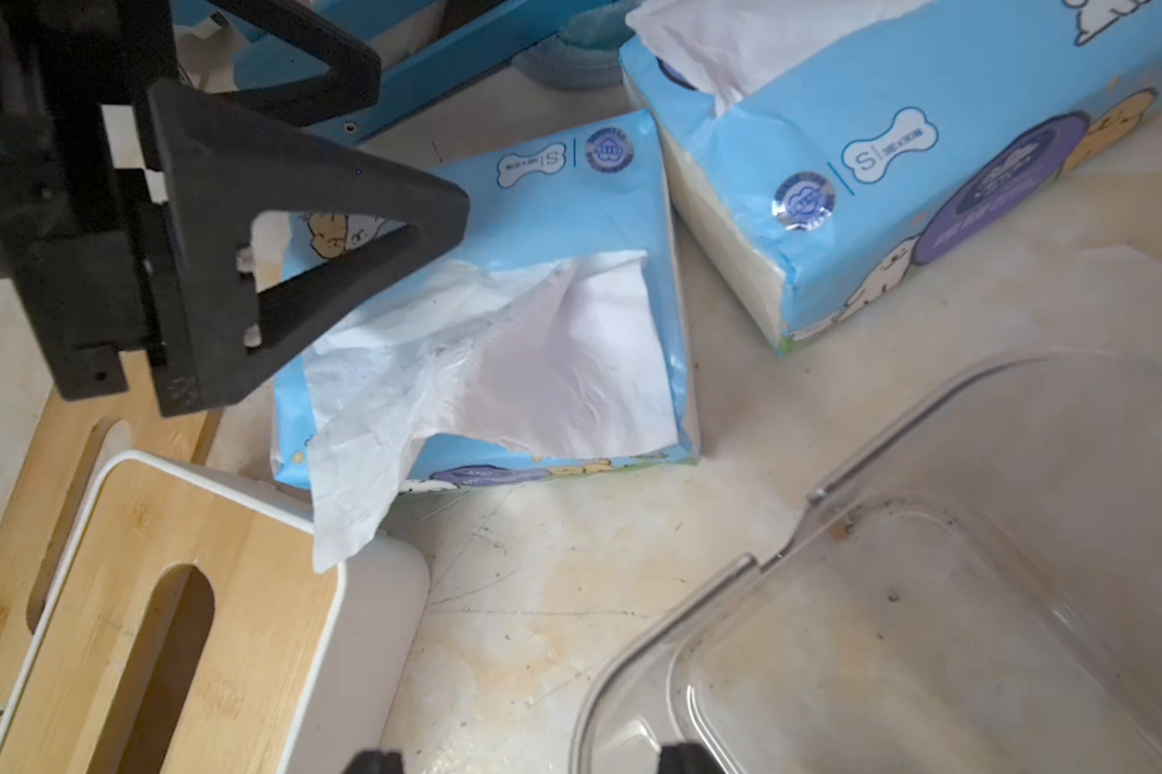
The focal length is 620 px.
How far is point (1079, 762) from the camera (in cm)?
17.1
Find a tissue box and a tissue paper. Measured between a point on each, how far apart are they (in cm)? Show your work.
Tissue box: pixel (843, 178), depth ≈ 16.7 cm
Tissue paper: pixel (518, 357), depth ≈ 16.7 cm
Gap across the image ≈ 9.8 cm
Depth gap = 16.7 - 16.7 = 0.0 cm
Distance = sqrt(gap across the image^2 + depth gap^2) = sqrt(9.8^2 + 0.0^2) = 9.8 cm
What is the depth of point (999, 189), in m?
0.183
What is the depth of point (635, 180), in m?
0.188
